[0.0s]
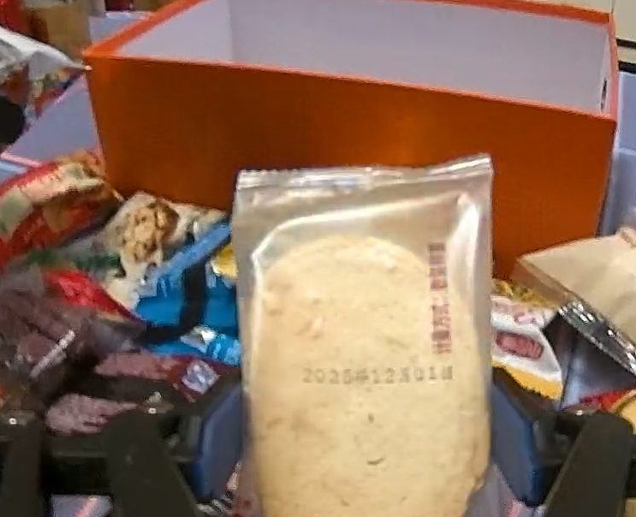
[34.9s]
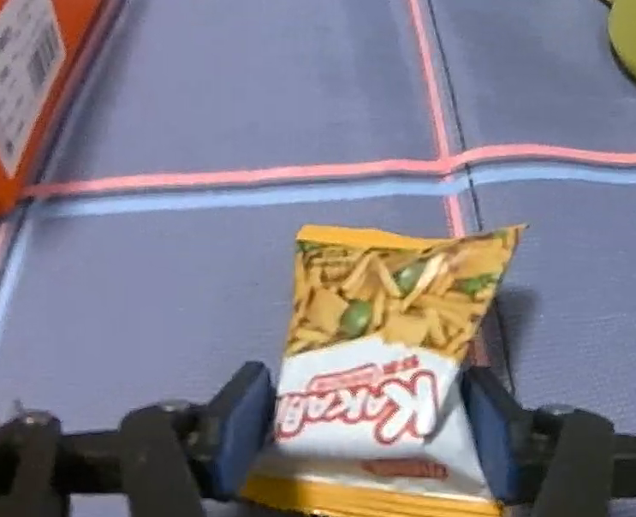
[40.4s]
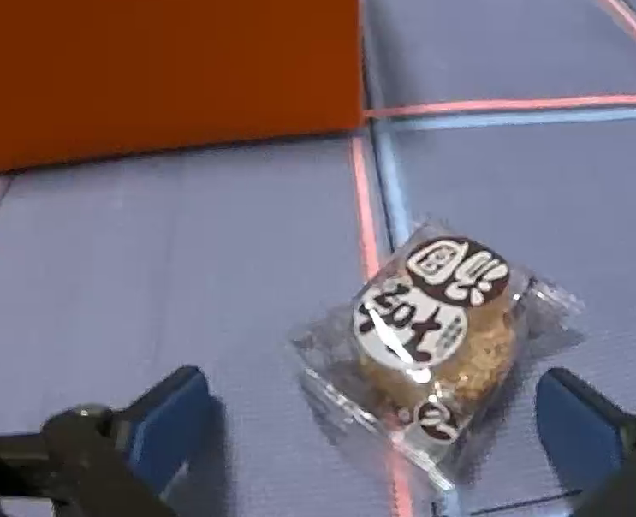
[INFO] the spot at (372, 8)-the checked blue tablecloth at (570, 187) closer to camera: checked blue tablecloth at (570, 187)
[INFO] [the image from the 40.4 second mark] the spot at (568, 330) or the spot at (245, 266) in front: spot at (568, 330)
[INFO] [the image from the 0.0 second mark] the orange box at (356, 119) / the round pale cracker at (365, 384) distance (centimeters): 18.2
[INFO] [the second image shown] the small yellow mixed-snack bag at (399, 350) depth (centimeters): 12.7
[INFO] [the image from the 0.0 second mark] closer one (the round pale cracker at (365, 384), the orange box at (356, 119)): round pale cracker
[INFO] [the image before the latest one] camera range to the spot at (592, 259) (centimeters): 19.1
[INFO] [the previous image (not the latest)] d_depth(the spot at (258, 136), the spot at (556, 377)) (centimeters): 6.7
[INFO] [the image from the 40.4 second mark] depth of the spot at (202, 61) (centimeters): 21.3
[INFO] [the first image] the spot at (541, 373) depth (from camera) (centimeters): 23.4
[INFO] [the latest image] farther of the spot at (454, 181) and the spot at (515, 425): spot at (454, 181)
